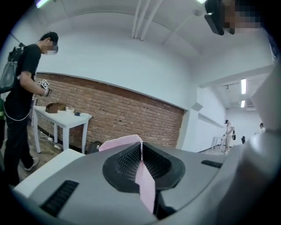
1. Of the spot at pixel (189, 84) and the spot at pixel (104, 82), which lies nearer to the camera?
spot at pixel (104, 82)
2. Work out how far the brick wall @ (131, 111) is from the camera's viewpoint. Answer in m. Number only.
1.24
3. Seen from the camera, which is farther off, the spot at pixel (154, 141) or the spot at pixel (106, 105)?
spot at pixel (154, 141)
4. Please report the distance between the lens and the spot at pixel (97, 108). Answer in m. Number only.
1.07
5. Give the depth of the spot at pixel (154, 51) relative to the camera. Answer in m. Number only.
1.26
